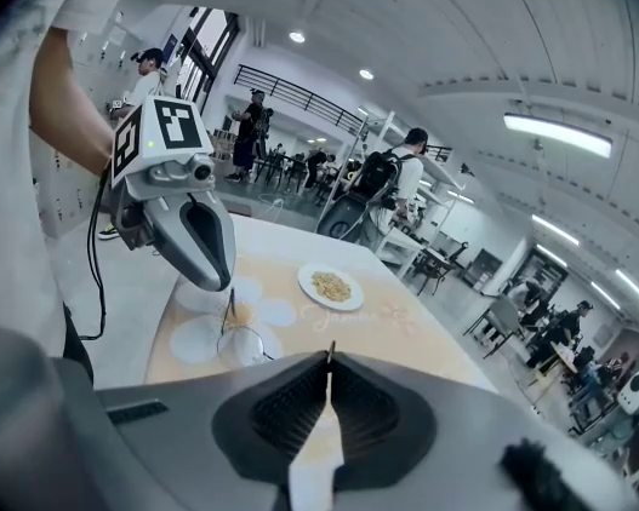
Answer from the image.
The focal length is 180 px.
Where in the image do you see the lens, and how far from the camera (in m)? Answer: (240, 344), 0.209 m
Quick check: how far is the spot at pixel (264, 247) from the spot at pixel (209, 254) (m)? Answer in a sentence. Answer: They're about 0.303 m apart.
